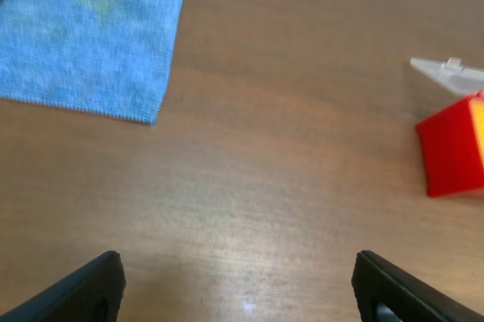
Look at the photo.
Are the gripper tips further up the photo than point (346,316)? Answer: yes
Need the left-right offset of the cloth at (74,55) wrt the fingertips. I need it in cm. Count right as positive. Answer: -14.6
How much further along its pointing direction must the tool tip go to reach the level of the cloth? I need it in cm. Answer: 18.3
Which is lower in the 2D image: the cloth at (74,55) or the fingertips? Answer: the fingertips
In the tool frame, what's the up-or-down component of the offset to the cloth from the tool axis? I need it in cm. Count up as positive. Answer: +4.6
